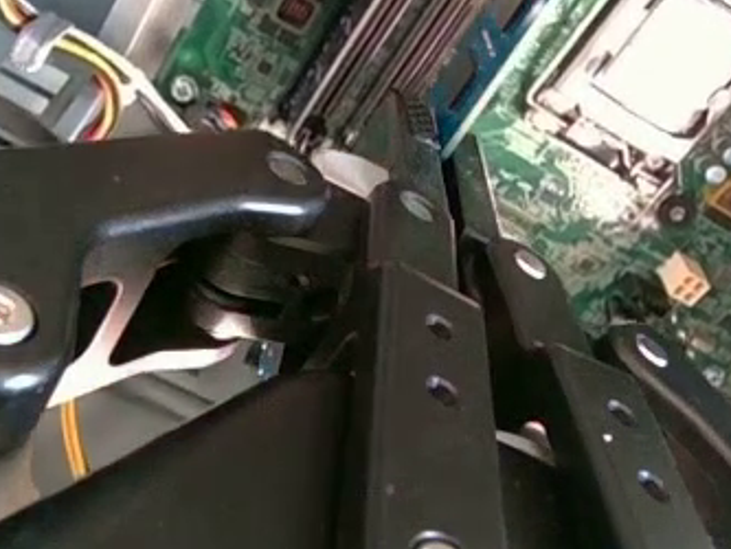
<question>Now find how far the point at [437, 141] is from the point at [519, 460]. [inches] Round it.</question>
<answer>3</answer>
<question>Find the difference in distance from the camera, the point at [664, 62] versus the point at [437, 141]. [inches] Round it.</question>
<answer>3</answer>
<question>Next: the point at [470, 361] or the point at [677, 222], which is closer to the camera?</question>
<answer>point at [470, 361]</answer>
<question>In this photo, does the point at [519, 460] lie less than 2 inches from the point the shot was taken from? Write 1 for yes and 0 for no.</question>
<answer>0</answer>
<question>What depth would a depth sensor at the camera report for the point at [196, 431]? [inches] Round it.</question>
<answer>3</answer>
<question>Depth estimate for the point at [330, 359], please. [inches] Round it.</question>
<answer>4</answer>
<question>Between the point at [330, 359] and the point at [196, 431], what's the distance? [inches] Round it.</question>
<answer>1</answer>
